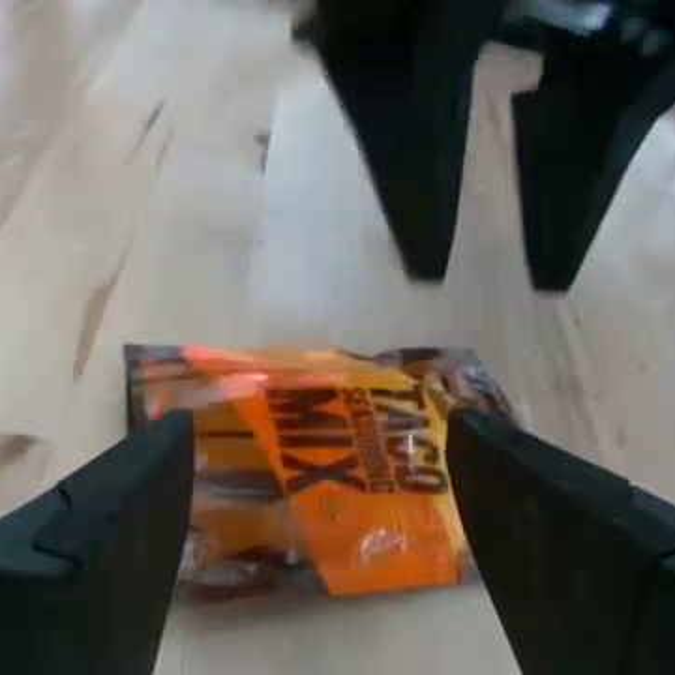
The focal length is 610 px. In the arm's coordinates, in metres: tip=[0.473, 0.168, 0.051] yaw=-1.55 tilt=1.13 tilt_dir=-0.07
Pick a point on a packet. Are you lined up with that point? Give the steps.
Packet: pixel (325, 503)
Going straight down, the gripper lands at: (276, 549)
Error right in the image ≈ 0.011 m
Error up in the image ≈ 0.011 m
Image right, in the arm's axes = (cos(yaw), sin(yaw)) = (cos(-1.55), sin(-1.55)) = (0.021, -1.000)
Image up, in the arm's axes = (-sin(yaw), cos(yaw)) = (1.000, 0.021)
Move = error right × image right + error up × image up = 0.011 × (0.021, -1.000) + 0.011 × (1.000, 0.021) = (0.011, -0.011) m
Goal = tip + move = (0.473, 0.168) + (0.011, -0.011) = (0.484, 0.157) m
Distance to move = √(0.011² + (-0.011)²) = 0.016 m
Lined up (within 0.02 m)? 0.016 < 0.02, so yes
